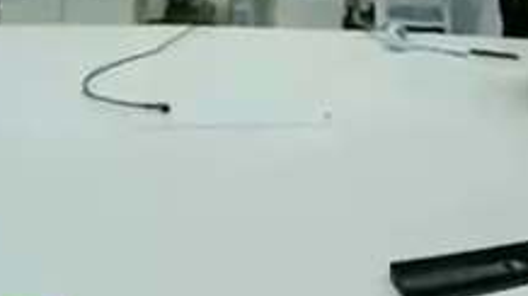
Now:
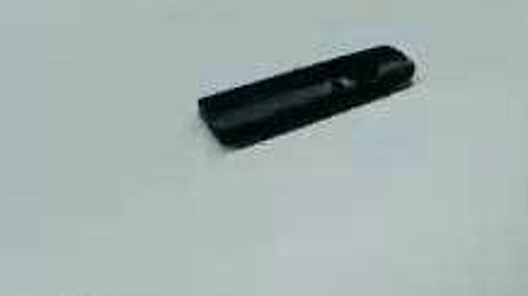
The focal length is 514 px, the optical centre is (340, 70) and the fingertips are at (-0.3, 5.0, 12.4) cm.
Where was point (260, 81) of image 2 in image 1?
[444, 255]
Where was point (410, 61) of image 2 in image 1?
out of view
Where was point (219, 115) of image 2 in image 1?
[407, 277]
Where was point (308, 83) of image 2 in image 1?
[485, 262]
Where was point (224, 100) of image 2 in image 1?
[412, 266]
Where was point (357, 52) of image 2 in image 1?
out of view
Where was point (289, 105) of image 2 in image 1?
[467, 278]
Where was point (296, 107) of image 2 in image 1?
[473, 280]
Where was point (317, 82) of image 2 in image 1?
[492, 261]
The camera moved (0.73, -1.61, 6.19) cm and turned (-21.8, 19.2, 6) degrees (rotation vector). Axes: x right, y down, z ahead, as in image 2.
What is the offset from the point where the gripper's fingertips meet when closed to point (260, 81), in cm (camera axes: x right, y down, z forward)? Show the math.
Same point in image 1: (444, 255)
Lens distortion: too large to triangulate
Estimated depth ≈ 32.0 cm
Right of the camera = (x − centre x) × depth / focal length = (260 − 340) × 32.0 / 514 = -5.0 cm
Down from the camera = (y − centre y) × depth / focal length = (81 − 70) × 32.0 / 514 = 0.7 cm
Offset = (right, down, depth) − fingertips = (-5.0, 0.7, 32.0) − (-0.3, 5.0, 12.4) = (-4.7, -4.3, 19.6) cm
If I closed now, would that point be between the fingertips? no
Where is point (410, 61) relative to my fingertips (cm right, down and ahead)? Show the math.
Same point in image 1: out of view, so can't triangulate
Estimated depth ≈ 36.2 cm
Right of the camera = (x − centre x) × depth / focal length = (410 − 340) × 36.2 / 514 = 4.9 cm
Down from the camera = (y − centre y) × depth / focal length = (61 − 70) × 36.2 / 514 = -0.6 cm
Offset = (right, down, depth) − fingertips = (4.9, -0.6, 36.2) − (-0.3, 5.0, 12.4) = (5.2, -5.6, 23.8) cm
If I closed now, would that point be between the fingertips? no
